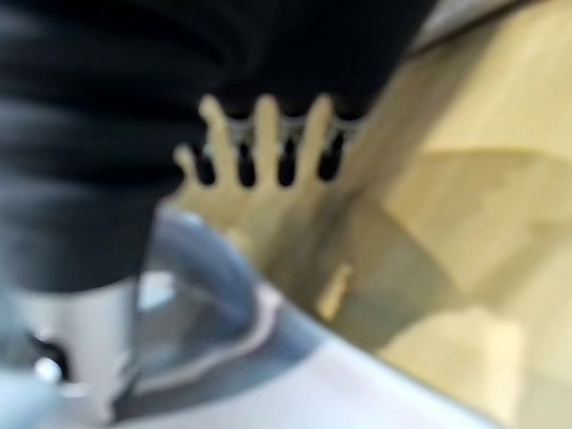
point <492, 308> z distance from camera	0.13 m
point <347, 310> z distance from camera	0.17 m
point <484, 77> z distance from camera	0.17 m
point <528, 79> z distance from camera	0.16 m
